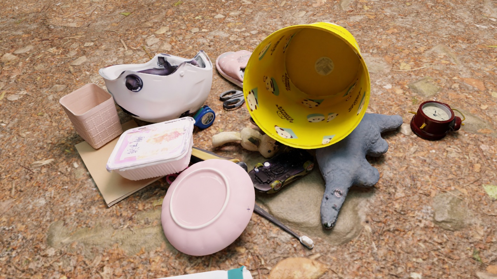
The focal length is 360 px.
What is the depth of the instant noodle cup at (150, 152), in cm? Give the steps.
Endpoints: (106, 162), (193, 143)
True size ≈ 18.4 cm
Size in pixels = √((193 - 106)² + (162 - 143)²) = 89 px
Distance = focal length × true size / size in pixels = 360 × 18.4 / 89 = 74.4 cm
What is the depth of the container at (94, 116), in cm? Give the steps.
Endpoints: (78, 88), (110, 141)
True size ≈ 14.0 cm
Size in pixels = √((110 - 78)² + (141 - 88)²) = 62 px
Distance = focal length × true size / size in pixels = 360 × 14.0 / 62 = 81.3 cm
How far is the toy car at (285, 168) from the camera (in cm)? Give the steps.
Endpoints: (253, 184), (313, 157)
True size ≈ 13.6 cm
Size in pixels = √((313 - 253)² + (184 - 157)²) = 66 px
Distance = focal length × true size / size in pixels = 360 × 13.6 / 66 = 74.2 cm
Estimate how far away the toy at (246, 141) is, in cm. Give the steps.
Endpoints: (213, 135), (280, 148)
True size ≈ 15.1 cm
Size in pixels = √((280 - 213)² + (148 - 135)²) = 68 px
Distance = focal length × true size / size in pixels = 360 × 15.1 / 68 = 79.9 cm
